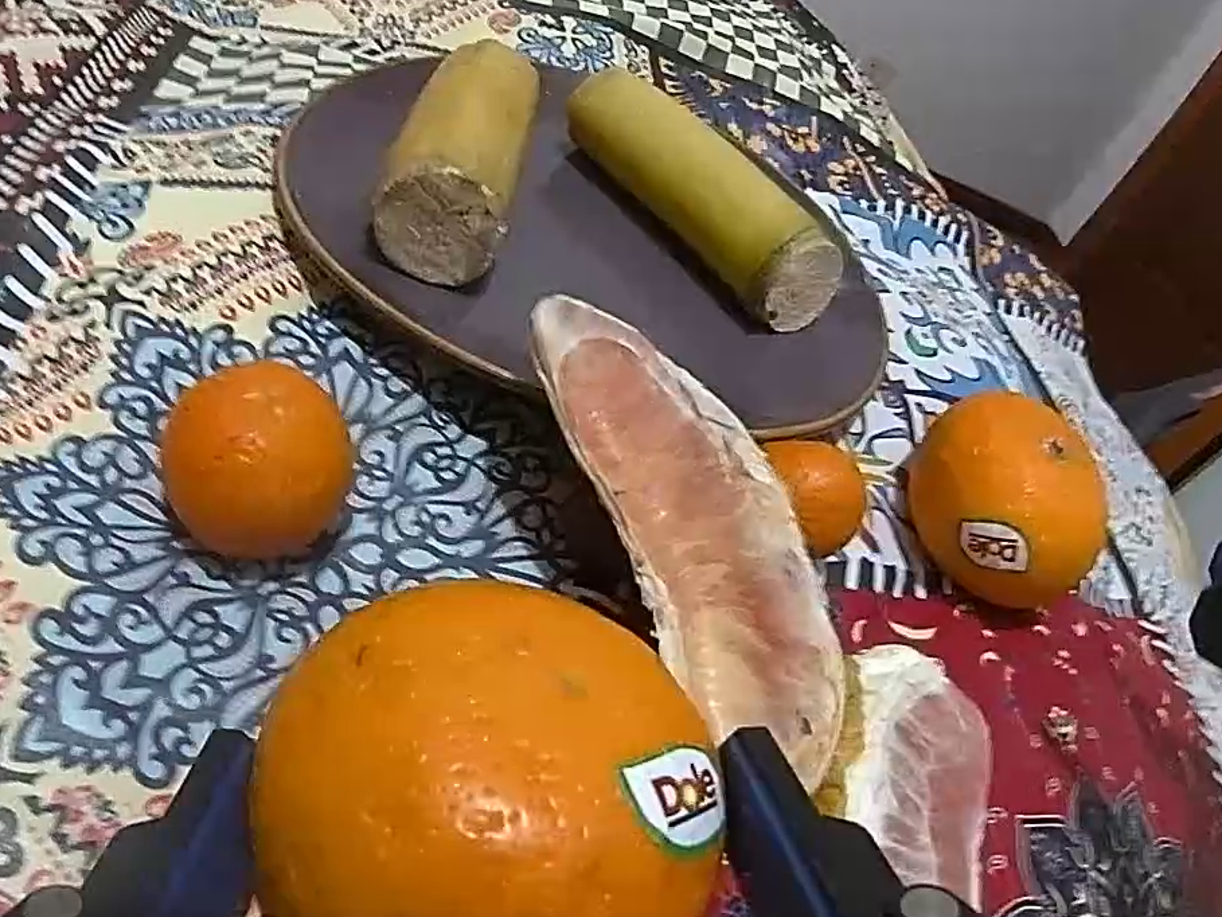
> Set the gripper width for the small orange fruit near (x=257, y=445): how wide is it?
3 centimeters
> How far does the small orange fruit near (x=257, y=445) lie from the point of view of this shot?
14 centimeters
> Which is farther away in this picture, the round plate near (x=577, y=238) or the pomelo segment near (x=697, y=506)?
The round plate
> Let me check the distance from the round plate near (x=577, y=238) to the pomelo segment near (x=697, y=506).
13 centimeters
